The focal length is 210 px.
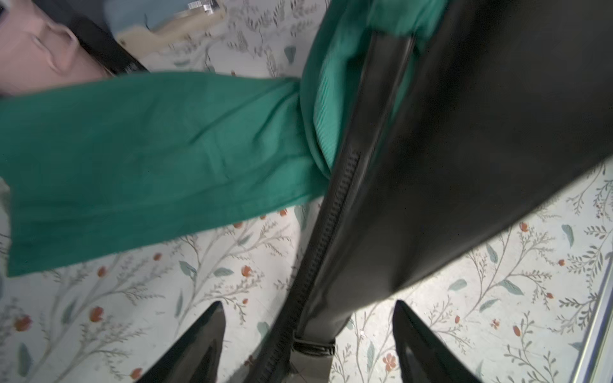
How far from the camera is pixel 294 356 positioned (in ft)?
0.645

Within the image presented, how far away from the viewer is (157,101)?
25.6 centimetres

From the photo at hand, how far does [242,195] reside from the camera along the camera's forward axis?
26.2 centimetres

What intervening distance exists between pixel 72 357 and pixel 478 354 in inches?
17.41

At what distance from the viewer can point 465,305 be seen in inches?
10.05

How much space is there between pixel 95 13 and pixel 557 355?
72.4cm

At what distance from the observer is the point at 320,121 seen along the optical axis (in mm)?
192

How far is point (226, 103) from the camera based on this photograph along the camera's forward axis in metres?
0.266

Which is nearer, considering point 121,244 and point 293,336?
point 293,336

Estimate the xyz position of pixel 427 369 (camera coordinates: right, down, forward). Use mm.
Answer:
(38, 52, 67)

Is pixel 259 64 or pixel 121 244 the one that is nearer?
pixel 121 244

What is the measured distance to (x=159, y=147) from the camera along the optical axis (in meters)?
0.260

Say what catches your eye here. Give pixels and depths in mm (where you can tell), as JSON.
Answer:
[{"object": "green trousers", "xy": [149, 149], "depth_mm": 259}, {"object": "black belt", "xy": [431, 166]}]

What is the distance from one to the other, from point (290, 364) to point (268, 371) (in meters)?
0.026

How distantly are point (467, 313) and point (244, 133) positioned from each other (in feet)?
1.080

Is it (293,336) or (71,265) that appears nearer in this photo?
(293,336)

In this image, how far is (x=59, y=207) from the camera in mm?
244

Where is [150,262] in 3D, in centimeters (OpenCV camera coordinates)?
(-18.0, 7.6, 24.8)
